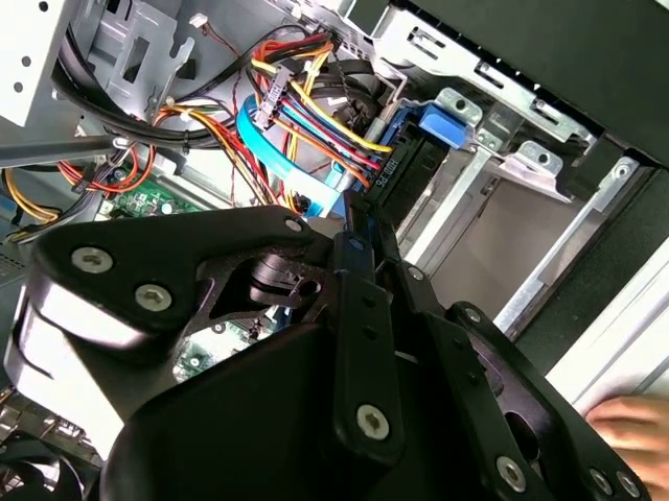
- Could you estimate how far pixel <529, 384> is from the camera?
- 0.101 meters
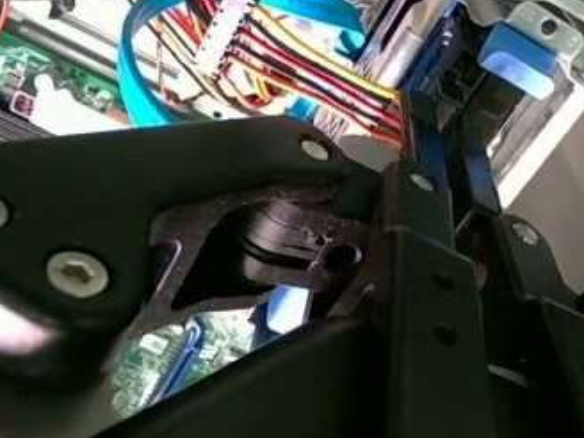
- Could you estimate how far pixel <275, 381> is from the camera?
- 0.078 meters
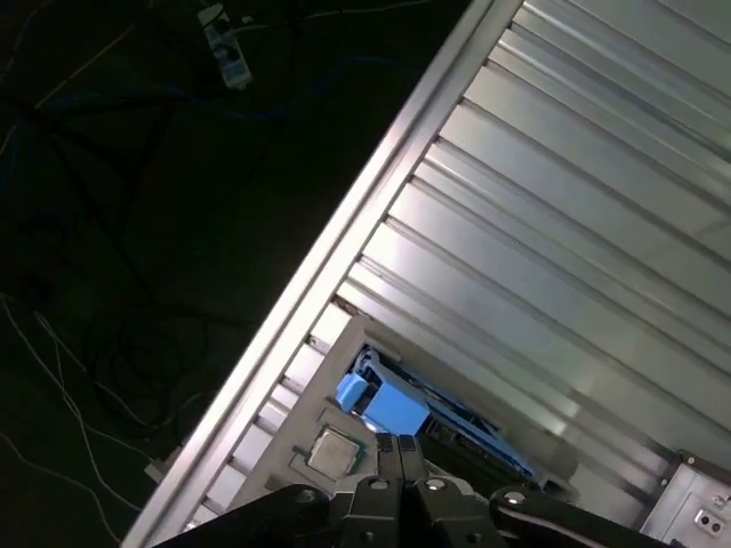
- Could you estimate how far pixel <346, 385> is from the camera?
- 0.221 meters
